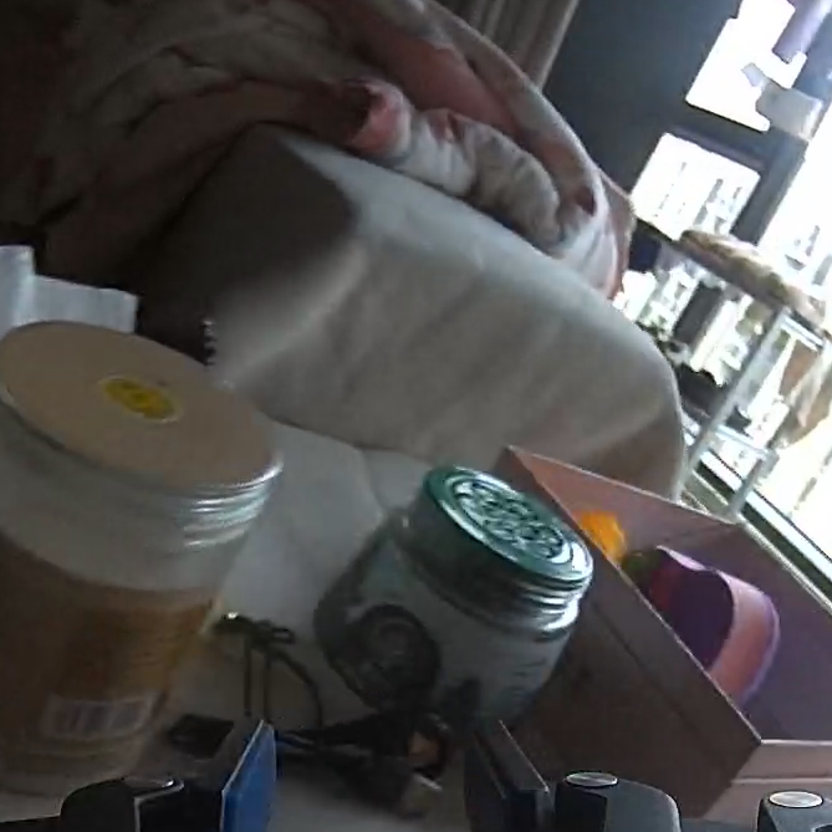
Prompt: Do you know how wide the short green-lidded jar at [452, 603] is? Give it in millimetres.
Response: ~74mm.

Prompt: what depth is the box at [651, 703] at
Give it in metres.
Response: ~0.319m.

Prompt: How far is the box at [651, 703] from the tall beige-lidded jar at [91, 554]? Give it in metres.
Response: ~0.214m.

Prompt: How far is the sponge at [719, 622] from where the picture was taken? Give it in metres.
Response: ~0.379m.

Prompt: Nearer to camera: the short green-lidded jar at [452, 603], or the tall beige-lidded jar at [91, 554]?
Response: The tall beige-lidded jar.

